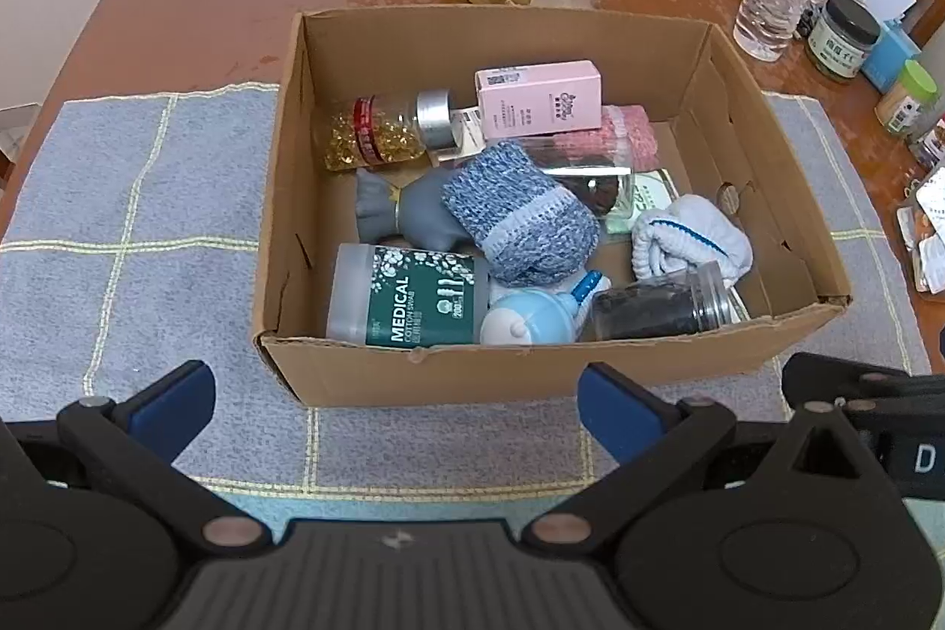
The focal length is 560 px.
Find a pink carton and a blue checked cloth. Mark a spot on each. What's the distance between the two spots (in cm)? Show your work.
Pink carton: pixel (559, 97), depth ≈ 31.7 cm
Blue checked cloth: pixel (126, 262), depth ≈ 32.6 cm
Offset in the image plane ≈ 28.8 cm
Depth offset = 32.6 - 31.7 = 0.9 cm
Total distance = √(offset in the image plane² + depth offset²) = √(28.8² + 0.9²) = 28.8 cm
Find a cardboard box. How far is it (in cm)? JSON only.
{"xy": [718, 130], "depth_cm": 32.0}
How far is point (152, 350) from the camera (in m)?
0.30
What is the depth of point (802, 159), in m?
0.38
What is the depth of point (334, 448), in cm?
27.0
